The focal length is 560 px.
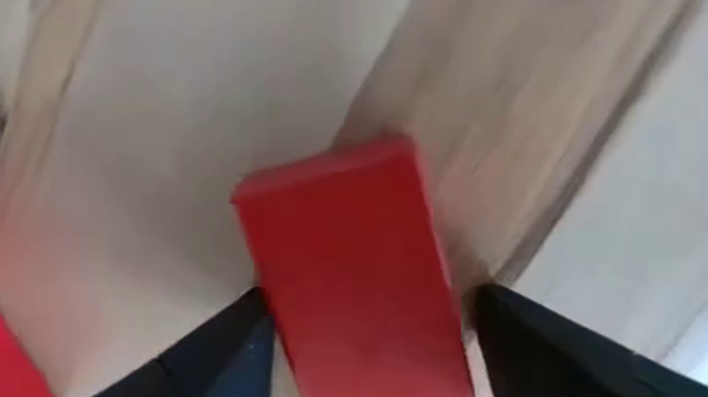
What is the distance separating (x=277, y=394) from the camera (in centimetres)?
11.1

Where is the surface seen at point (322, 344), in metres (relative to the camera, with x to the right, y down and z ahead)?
(-0.006, 0.025, 0.095)

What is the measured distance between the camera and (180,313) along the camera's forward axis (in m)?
0.105

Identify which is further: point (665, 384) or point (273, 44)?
point (273, 44)

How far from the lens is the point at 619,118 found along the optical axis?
9.4 centimetres

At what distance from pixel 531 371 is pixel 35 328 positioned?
0.091m

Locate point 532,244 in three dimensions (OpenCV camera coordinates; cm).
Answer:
(3.2, 0.8, 10.1)

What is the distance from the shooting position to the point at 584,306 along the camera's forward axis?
10.5 cm

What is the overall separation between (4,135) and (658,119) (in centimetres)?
11.0

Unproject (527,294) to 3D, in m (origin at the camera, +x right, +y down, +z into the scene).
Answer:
(0.032, 0.018, 0.104)

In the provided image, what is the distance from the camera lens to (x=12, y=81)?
90 millimetres

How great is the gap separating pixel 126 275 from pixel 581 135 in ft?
0.276

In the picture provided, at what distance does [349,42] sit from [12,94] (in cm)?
5.7

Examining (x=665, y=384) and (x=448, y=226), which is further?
(x=448, y=226)

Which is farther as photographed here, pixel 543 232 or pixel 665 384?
pixel 543 232

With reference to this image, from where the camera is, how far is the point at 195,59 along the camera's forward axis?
89 mm

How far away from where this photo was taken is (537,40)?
89mm

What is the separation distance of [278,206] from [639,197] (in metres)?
0.062

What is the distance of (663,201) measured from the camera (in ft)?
0.323

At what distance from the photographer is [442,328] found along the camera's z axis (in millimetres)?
94
